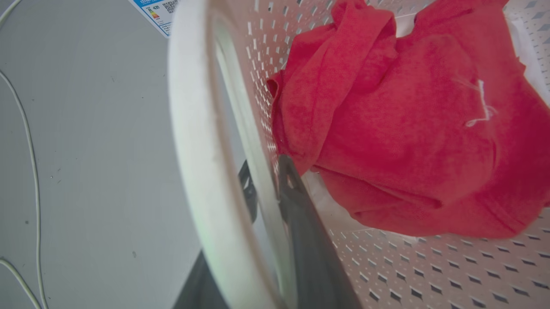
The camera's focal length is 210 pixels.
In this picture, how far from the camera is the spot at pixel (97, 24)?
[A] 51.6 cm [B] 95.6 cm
[A] 51.6 cm
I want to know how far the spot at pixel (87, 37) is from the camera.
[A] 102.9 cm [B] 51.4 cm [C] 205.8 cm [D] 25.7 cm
[B] 51.4 cm
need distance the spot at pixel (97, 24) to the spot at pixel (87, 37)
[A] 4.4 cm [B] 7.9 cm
[A] 4.4 cm
